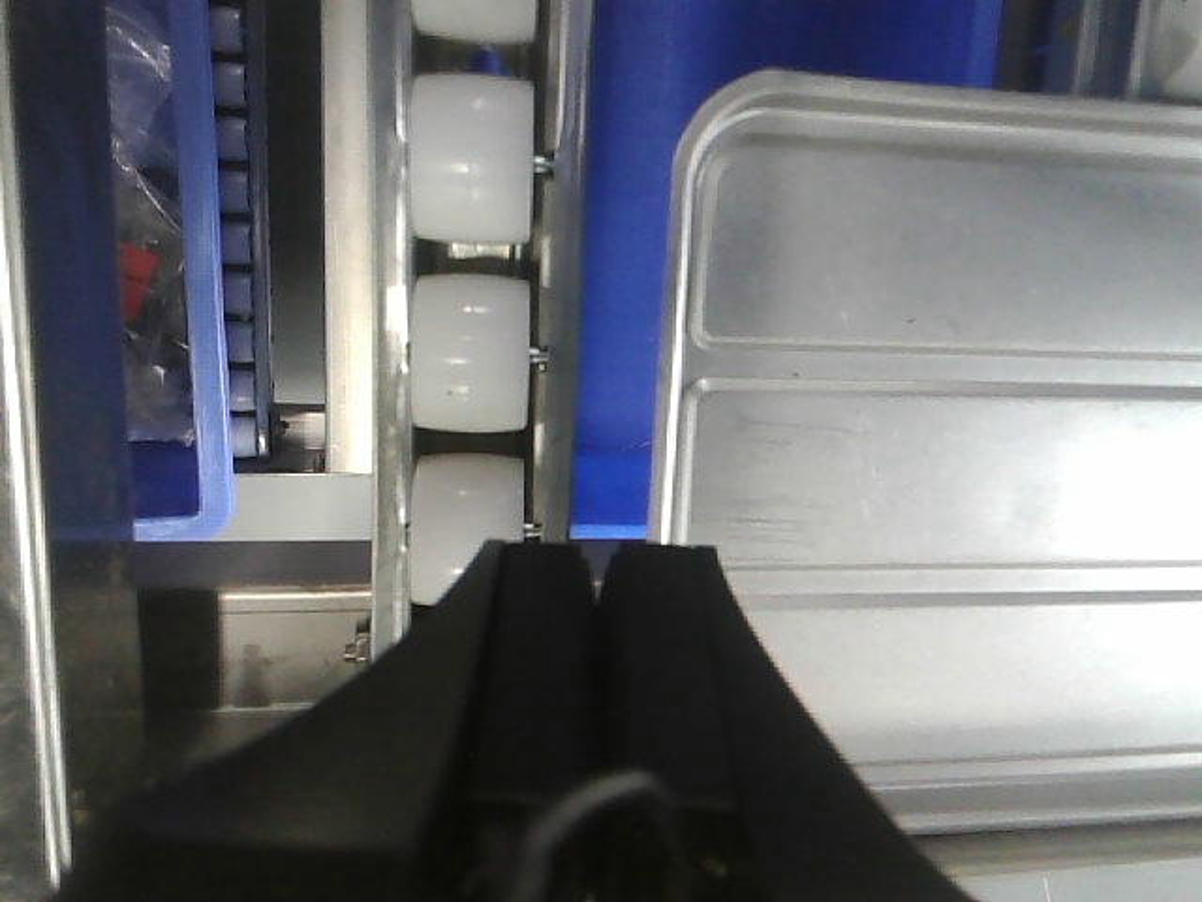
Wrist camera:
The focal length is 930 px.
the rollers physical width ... 2.2 cm
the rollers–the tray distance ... 9.4 cm
